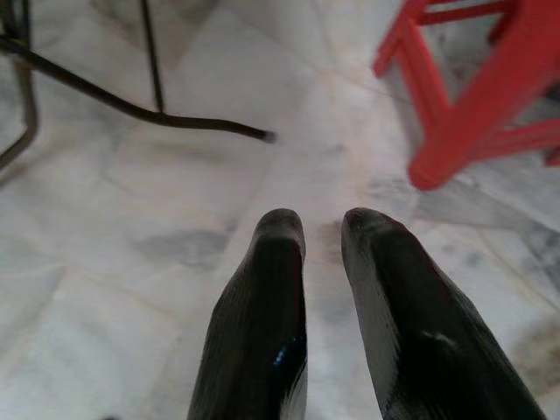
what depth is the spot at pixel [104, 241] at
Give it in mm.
769 mm from the camera.

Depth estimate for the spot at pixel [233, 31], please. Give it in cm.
I'd estimate 90.2 cm.

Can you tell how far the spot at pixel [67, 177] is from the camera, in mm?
Somewhere near 823 mm.

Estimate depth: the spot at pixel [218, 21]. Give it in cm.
Roughly 91.1 cm.

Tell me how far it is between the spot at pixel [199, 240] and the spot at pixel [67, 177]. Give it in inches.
About 14.2 in apart.

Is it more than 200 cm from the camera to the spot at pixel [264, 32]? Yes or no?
no

